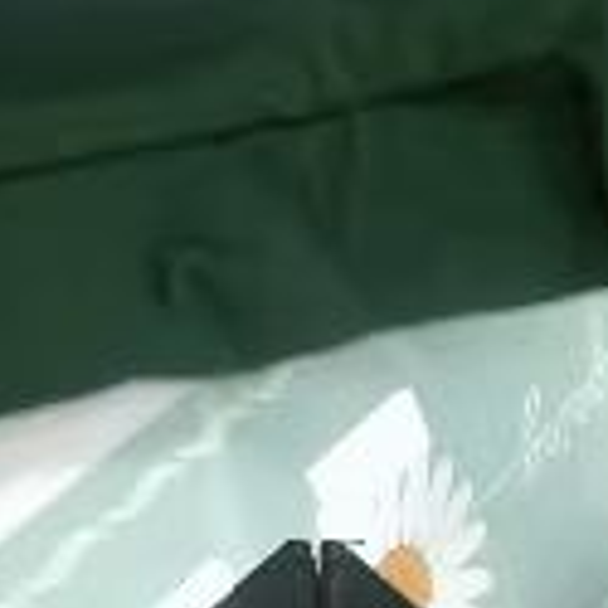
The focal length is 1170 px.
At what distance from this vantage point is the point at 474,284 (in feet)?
1.575

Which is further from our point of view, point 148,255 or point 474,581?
point 474,581

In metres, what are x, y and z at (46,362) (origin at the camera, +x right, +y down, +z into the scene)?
(-0.076, 0.017, 0.344)

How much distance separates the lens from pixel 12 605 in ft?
1.105

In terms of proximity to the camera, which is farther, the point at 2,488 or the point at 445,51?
the point at 445,51

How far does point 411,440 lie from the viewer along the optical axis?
1.515 feet

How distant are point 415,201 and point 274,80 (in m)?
0.079

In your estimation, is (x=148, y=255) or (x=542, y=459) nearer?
(x=148, y=255)

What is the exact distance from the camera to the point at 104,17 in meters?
0.364

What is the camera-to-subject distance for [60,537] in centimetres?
34.9

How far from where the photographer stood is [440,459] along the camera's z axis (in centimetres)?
47.4

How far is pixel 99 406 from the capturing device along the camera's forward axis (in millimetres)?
360

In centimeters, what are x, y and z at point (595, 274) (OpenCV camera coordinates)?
(13.0, -1.3, 51.9)

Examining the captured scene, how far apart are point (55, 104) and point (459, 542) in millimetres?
250

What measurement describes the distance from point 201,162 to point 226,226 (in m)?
0.022

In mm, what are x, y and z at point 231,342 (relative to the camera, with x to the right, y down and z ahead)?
(-24, 13, 393)

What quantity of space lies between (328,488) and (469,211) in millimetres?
127

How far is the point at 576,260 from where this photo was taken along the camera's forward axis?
511 mm

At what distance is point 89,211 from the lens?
356 mm

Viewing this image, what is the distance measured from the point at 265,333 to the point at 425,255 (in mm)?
86
